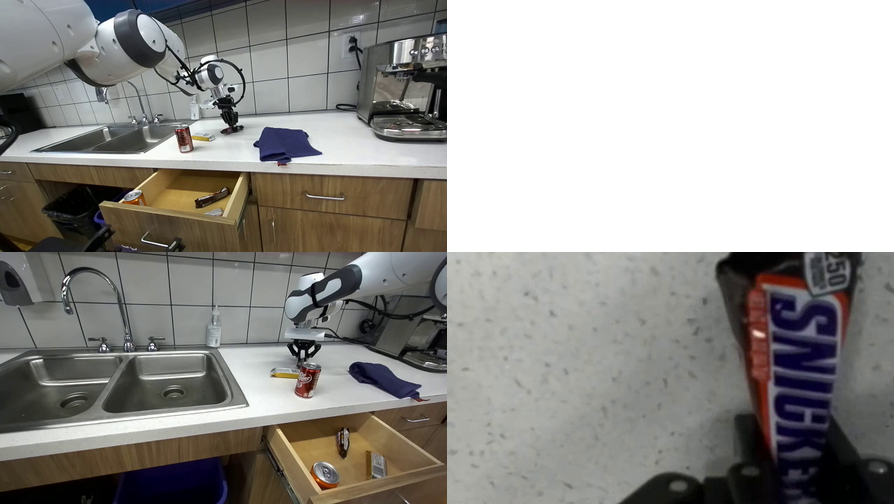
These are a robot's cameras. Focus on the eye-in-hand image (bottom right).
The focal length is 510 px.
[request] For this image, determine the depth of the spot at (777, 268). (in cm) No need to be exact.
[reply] 13
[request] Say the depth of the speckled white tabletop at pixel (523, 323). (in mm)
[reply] 166
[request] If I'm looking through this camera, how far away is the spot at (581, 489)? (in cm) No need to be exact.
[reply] 19
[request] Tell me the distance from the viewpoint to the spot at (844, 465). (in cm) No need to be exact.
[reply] 13
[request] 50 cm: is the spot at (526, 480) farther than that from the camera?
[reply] No
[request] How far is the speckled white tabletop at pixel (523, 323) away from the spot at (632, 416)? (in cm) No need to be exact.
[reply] 5
